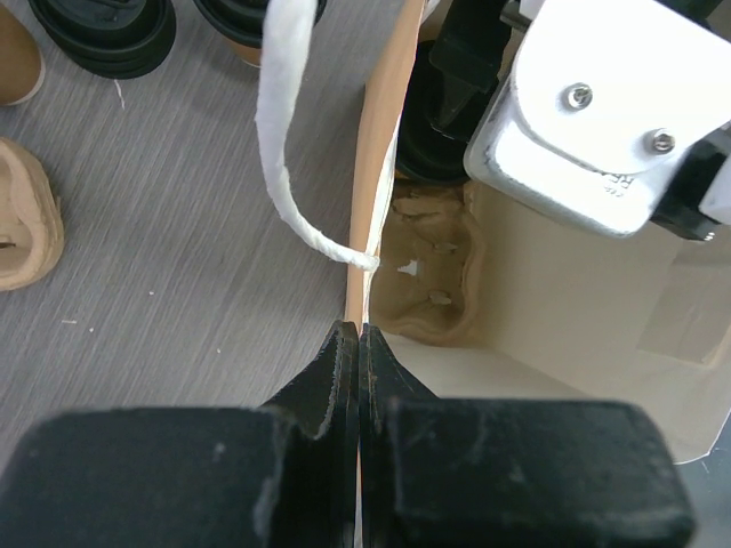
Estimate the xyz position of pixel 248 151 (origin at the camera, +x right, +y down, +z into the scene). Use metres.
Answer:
(-0.098, -0.103, 0.370)

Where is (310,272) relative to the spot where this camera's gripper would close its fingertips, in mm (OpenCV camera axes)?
(-46, -22, 241)

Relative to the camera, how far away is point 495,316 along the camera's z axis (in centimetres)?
32.9

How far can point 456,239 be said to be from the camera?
357 millimetres

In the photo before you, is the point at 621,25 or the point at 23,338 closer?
the point at 621,25

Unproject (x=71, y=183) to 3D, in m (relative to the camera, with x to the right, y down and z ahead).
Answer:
(-0.231, -0.073, 0.347)

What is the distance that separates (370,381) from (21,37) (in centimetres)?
36.1

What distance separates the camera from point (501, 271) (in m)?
0.32

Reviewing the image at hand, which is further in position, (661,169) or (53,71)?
(53,71)

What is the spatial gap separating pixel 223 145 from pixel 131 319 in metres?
0.16

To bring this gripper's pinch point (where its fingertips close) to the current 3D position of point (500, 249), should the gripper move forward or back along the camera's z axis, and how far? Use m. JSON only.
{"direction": "forward", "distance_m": 0.177}

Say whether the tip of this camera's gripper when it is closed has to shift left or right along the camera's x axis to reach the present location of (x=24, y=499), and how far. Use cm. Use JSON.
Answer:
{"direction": "left", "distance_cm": 2.0}

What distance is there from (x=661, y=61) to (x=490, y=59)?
0.238ft

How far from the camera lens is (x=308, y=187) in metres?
0.38

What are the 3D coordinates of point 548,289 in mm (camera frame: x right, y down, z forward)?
(110, 8, 269)

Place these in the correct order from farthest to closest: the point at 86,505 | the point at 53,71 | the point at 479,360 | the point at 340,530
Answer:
the point at 53,71 → the point at 479,360 → the point at 340,530 → the point at 86,505

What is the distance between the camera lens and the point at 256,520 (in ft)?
0.10

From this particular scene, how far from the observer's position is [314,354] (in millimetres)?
399

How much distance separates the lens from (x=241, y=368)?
1.274ft

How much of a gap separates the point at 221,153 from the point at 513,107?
1.039 feet

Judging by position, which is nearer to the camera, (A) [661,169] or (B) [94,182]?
(A) [661,169]

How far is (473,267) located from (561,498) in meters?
0.33

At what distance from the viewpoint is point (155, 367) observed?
1.228 ft

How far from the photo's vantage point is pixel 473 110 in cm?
24.5

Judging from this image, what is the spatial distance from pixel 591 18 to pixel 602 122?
20 mm

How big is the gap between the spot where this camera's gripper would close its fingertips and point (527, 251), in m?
0.19

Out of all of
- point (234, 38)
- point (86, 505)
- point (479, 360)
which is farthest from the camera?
point (479, 360)
